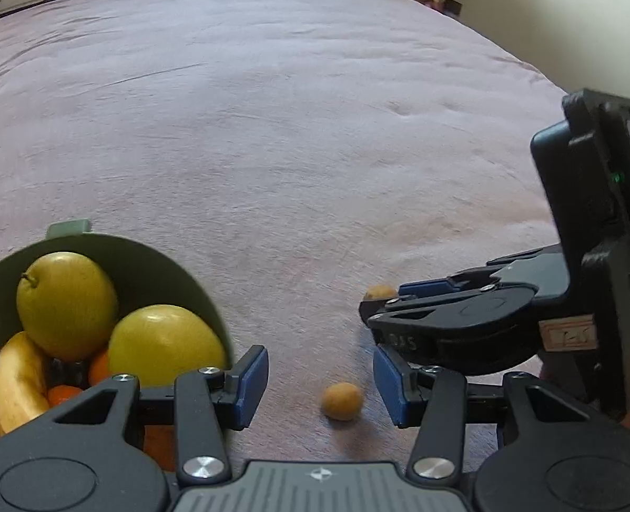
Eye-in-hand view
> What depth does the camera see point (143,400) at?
About 90 millimetres.
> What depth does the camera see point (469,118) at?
About 556 millimetres.
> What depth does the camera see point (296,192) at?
About 379 millimetres.
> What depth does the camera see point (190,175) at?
About 381 millimetres.
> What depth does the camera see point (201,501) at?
About 52 millimetres.
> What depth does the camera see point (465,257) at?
About 347 millimetres.
